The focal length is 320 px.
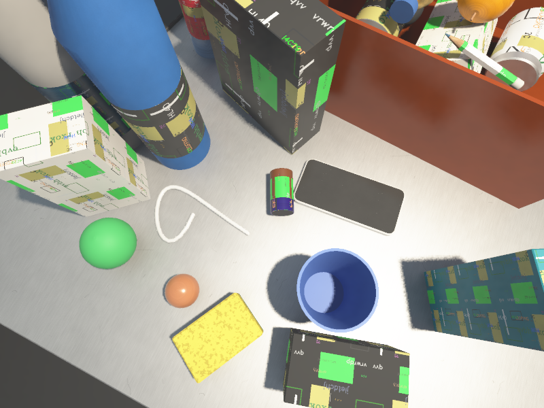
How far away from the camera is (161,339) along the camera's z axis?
40.6 centimetres

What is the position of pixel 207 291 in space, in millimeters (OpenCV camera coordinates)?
(-86, 117, 423)

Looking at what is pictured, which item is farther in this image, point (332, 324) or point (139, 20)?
point (332, 324)

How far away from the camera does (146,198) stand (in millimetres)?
456

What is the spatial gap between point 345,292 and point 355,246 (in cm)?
6.6

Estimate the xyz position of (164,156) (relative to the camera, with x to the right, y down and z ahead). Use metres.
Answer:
(-0.148, -0.065, 0.435)

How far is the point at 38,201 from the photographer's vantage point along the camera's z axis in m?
0.47

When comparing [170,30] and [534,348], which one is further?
[170,30]

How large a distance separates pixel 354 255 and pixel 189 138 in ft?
0.83

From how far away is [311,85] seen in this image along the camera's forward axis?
0.35m

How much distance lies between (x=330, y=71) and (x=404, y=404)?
1.184 feet

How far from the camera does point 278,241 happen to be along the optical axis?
44.2 centimetres

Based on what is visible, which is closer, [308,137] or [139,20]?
[139,20]

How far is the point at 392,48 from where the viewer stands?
1.122ft

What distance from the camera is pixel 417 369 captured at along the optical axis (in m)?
0.39

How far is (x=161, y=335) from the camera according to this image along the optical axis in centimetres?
40.8

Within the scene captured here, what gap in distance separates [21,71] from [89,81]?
6.0 cm
